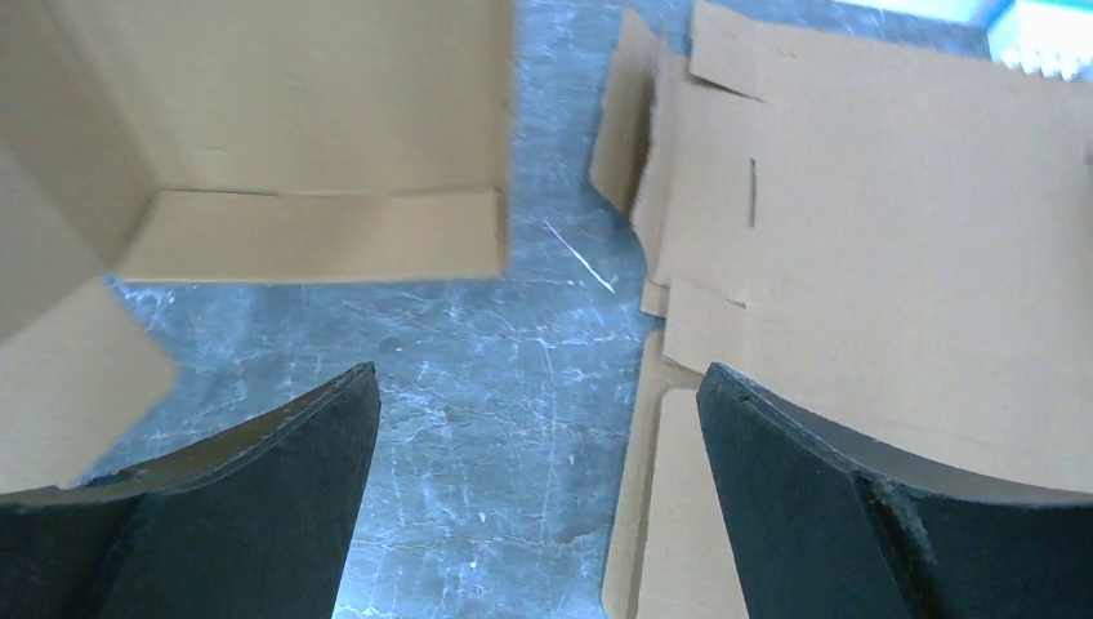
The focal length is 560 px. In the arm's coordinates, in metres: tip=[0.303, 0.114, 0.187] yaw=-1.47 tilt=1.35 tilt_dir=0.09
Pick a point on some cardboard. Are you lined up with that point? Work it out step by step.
Cardboard: pixel (244, 145)
Where the gripper would land if it went straight down: (529, 483)
Offset right in the image: about -0.146 m
Offset up in the image: about 0.148 m
Image right, in the arm's axes = (cos(yaw), sin(yaw)) = (cos(-1.47), sin(-1.47)) = (0.101, -0.995)
Image up, in the arm's axes = (-sin(yaw), cos(yaw)) = (0.995, 0.101)
Move = offset right * image right + offset up * image up = -0.146 * (0.101, -0.995) + 0.148 * (0.995, 0.101) = (0.133, 0.160) m
Goal = tip + move = (0.303, 0.114) + (0.133, 0.160) = (0.436, 0.274) m
Distance to move = sqrt(0.133^2 + 0.160^2) = 0.208 m
Lined up (within 0.02 m)? 0.208 >= 0.02, so no
